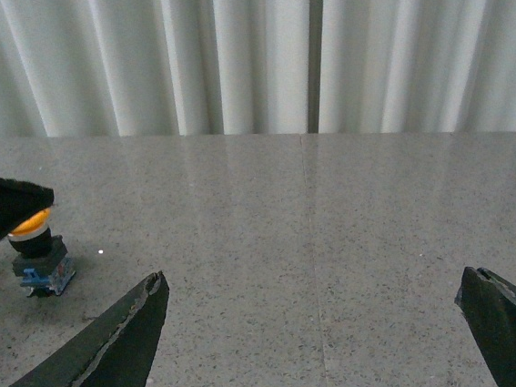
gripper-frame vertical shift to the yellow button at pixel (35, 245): Down 10.6 cm.
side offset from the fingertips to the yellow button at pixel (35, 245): Left 19.9 cm.
